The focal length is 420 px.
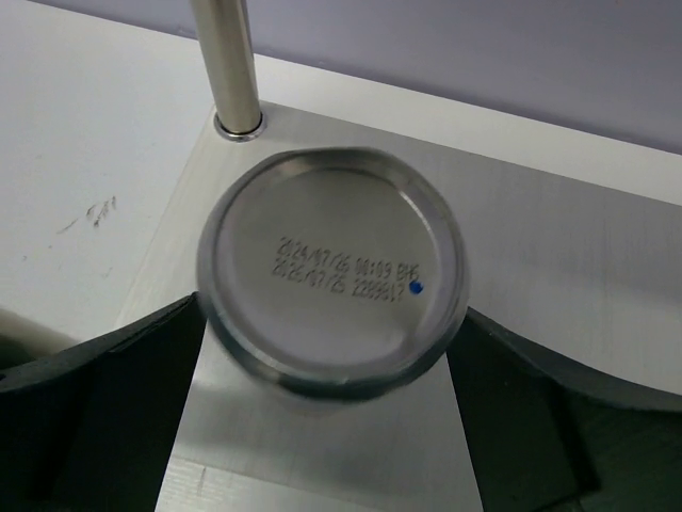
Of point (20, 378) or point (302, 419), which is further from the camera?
point (302, 419)

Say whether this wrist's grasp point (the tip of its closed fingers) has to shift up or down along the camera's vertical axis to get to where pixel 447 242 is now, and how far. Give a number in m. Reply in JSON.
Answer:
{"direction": "up", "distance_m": 0.021}

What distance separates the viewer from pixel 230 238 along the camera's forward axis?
0.252 ft

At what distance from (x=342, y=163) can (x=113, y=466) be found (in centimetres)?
8.3

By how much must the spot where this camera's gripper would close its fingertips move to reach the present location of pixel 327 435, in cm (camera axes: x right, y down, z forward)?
(0.1, 6.2, 3.8)

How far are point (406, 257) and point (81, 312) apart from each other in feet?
0.838

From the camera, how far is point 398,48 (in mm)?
318

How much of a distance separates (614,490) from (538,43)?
1.011 ft

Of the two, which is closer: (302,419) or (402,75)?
(302,419)

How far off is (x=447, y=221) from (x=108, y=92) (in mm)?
340

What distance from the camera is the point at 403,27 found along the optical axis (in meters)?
0.301

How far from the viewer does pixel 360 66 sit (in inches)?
13.45

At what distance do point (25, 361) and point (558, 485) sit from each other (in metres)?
0.289

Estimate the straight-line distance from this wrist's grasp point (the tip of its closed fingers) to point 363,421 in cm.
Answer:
7.2

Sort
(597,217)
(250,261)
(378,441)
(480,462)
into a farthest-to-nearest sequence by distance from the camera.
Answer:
(597,217)
(378,441)
(480,462)
(250,261)

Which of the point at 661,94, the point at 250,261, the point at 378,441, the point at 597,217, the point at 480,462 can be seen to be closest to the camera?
the point at 250,261

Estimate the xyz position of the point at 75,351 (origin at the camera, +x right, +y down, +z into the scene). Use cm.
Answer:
(-6.1, 2.1, 9.5)

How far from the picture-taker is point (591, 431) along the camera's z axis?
63 millimetres

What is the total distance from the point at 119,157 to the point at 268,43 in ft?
0.490

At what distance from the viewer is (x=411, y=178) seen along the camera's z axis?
3.34 inches

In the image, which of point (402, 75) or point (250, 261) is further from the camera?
point (402, 75)

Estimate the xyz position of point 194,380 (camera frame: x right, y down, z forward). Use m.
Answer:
(-0.066, 0.056, 0.190)

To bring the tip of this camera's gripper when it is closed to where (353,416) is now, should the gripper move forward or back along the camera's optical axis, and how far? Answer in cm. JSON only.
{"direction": "forward", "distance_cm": 4.2}

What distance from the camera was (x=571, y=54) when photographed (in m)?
0.290

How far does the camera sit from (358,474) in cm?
18.2

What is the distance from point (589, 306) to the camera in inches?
8.70

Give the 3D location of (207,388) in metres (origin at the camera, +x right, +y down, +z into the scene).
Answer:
(-0.060, 0.059, 0.190)
